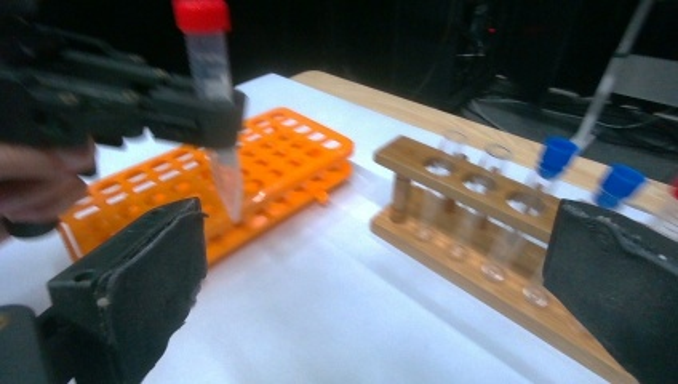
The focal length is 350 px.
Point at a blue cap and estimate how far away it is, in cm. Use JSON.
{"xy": [558, 151], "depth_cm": 18.4}
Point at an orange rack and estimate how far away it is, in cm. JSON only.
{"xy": [295, 152], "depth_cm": 32.9}
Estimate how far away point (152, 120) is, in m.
0.154
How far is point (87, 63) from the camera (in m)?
0.170
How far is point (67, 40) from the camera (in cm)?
17.9
